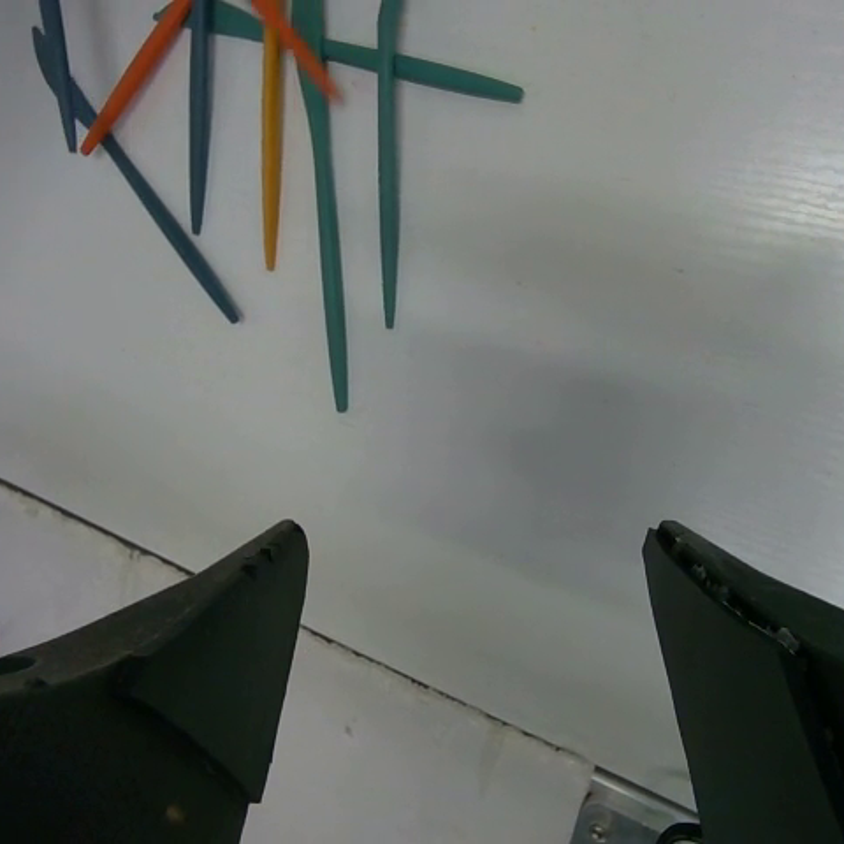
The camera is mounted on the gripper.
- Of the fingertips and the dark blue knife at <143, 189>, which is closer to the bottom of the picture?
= the fingertips
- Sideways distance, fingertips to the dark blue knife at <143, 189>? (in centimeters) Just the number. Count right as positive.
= -16.4
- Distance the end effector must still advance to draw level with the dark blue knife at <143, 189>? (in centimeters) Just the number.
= 23.1
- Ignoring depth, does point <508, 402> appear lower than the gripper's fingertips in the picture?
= no
